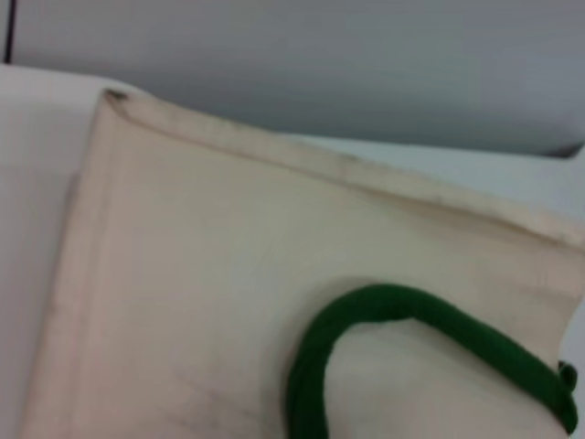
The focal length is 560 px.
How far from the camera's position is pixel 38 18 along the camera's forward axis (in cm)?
33.4

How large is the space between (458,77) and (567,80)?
0.295ft

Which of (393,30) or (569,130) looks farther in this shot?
(569,130)

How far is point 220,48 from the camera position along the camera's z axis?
1.199ft

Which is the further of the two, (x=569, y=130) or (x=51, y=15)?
(x=569, y=130)

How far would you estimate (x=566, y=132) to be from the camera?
489 mm

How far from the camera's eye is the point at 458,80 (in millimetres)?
421

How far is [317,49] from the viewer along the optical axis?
14.86 inches

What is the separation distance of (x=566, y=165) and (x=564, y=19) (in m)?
0.150

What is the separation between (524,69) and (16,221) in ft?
1.184

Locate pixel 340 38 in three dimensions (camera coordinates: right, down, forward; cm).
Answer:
(3.6, -12.2, 37.2)

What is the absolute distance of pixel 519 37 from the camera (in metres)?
0.392

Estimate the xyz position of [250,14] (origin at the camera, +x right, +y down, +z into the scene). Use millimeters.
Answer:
(-22, -129, 348)

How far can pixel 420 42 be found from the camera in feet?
1.262

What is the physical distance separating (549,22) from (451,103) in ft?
0.287

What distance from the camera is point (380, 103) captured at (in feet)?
1.406
